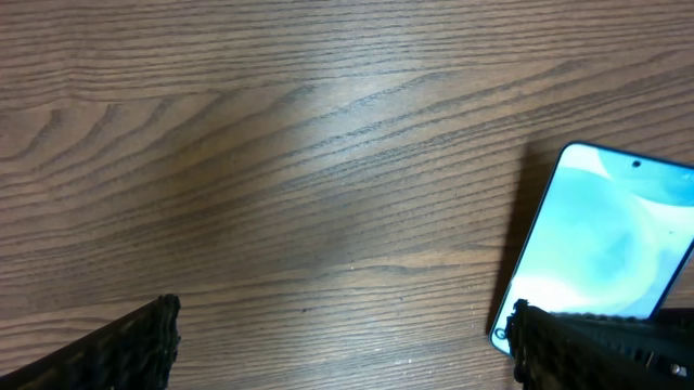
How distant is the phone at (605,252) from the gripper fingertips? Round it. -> About 0.20 m
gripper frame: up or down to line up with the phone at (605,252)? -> Down
